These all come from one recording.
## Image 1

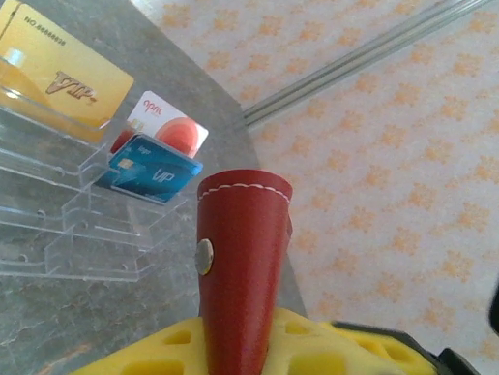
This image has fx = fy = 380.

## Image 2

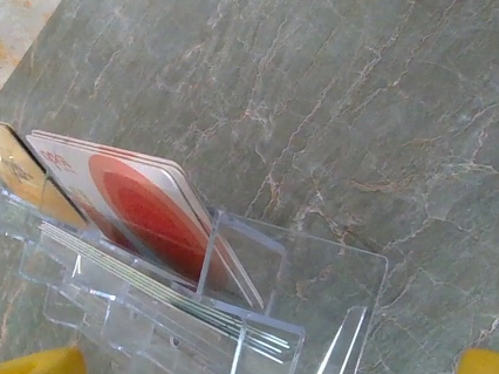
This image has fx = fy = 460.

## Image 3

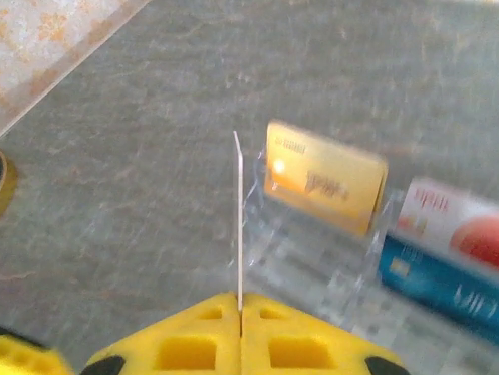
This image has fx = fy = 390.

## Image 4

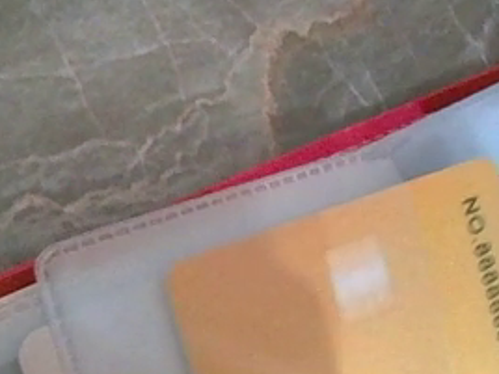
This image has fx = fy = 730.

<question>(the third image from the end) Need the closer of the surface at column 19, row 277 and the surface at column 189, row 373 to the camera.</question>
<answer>surface at column 189, row 373</answer>
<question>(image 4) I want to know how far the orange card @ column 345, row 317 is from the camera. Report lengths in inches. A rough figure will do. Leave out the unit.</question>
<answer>4</answer>
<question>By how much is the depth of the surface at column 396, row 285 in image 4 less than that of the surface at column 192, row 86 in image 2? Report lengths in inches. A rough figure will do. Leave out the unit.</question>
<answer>8</answer>
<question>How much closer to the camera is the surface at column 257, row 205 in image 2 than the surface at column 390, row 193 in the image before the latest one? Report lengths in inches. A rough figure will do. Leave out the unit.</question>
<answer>5</answer>
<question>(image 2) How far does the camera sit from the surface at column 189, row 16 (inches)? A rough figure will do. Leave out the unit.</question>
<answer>12</answer>
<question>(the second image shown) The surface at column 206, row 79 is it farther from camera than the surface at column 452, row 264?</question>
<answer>yep</answer>
